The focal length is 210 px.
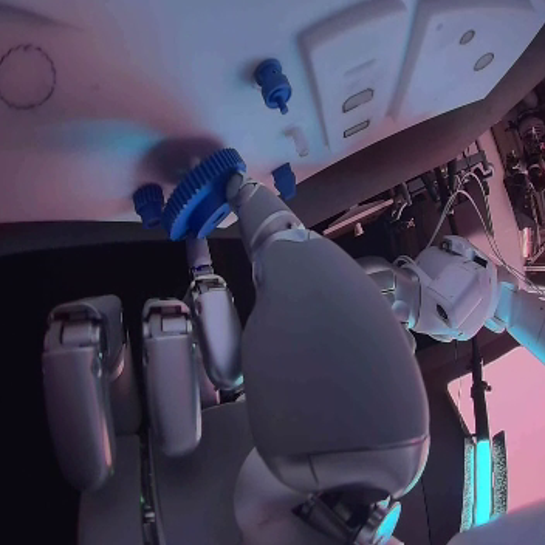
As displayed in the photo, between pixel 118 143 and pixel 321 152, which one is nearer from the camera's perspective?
pixel 118 143

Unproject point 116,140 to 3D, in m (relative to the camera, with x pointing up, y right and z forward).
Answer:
(0.053, -0.075, 0.077)

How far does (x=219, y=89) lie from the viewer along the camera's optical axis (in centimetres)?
8.4

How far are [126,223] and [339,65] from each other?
193 mm

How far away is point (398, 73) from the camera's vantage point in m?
0.102

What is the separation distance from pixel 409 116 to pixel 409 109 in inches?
0.78

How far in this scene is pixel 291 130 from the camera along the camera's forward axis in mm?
143

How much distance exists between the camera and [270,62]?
8.0 cm

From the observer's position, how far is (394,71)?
0.099 m

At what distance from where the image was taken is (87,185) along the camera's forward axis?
0.087 m

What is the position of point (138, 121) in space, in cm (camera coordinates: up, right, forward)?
(5.8, -6.1, 7.5)

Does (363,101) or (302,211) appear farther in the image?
(302,211)

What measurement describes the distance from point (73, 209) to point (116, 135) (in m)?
0.061

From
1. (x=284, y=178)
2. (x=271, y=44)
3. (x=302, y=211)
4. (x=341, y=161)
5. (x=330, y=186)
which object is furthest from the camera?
(x=302, y=211)

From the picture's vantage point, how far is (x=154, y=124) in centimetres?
8.2

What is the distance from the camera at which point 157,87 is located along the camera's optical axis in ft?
0.217

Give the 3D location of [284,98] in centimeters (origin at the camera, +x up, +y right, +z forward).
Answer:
(6.6, 0.7, 8.7)

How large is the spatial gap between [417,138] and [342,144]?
0.165 meters

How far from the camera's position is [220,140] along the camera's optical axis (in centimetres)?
12.0

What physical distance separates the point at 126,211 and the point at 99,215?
0.069 ft

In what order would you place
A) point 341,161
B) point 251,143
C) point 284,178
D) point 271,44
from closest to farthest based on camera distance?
point 271,44 < point 251,143 < point 284,178 < point 341,161

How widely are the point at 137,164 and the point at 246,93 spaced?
0.070m

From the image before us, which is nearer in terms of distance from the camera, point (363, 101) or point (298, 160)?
point (363, 101)
